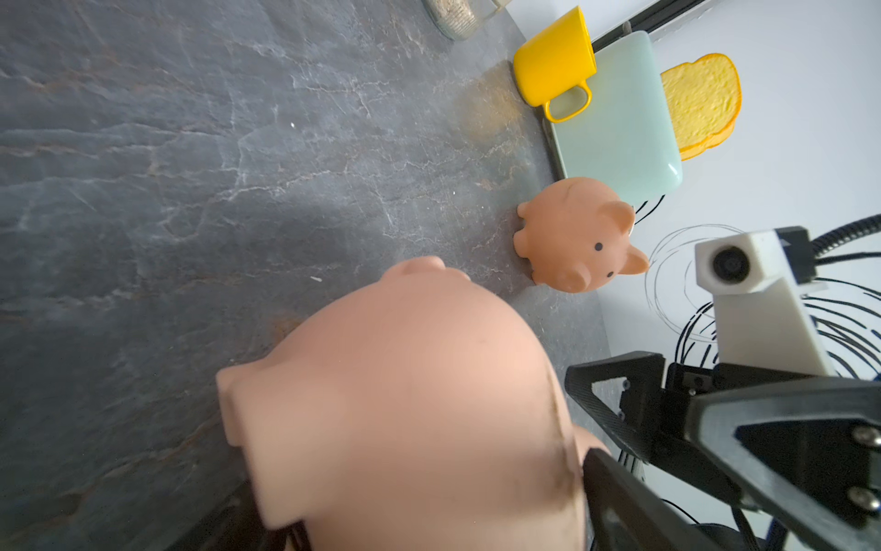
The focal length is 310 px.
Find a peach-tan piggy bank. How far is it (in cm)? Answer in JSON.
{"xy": [573, 238], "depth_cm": 29.0}
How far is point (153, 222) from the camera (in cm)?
10.3
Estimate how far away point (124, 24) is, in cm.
10.7
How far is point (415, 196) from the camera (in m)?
0.217
